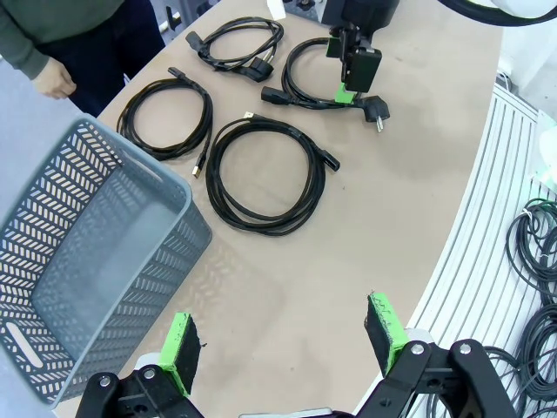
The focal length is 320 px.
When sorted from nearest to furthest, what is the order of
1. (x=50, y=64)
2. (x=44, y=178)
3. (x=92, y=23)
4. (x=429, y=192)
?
1. (x=44, y=178)
2. (x=429, y=192)
3. (x=50, y=64)
4. (x=92, y=23)

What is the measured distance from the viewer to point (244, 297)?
0.382 meters

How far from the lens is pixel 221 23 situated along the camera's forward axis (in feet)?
1.802

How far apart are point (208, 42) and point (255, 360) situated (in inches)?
21.23

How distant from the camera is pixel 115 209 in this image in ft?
1.407

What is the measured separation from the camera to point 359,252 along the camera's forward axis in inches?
15.46

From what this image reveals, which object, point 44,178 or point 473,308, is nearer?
point 44,178

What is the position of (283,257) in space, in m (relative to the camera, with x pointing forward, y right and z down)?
(0.396, 0.007, 0.056)

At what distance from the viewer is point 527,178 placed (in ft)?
1.840

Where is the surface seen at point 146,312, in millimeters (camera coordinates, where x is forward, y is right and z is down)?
(340, -156, 118)

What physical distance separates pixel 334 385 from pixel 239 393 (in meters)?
0.117

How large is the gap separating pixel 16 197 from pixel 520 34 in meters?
1.250

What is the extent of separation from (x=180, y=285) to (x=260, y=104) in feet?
0.964

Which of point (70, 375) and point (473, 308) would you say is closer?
point (70, 375)

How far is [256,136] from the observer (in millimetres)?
455

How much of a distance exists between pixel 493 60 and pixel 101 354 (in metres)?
0.834

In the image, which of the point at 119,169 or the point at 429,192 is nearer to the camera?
the point at 429,192

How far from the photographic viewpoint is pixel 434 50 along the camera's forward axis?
504mm

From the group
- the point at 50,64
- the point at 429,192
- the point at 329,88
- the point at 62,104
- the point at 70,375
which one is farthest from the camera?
the point at 62,104

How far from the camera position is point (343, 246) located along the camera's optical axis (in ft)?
1.303

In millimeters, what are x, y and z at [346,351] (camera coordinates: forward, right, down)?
(355, 84, 169)

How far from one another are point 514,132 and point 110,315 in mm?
867

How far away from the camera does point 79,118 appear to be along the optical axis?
1.109ft
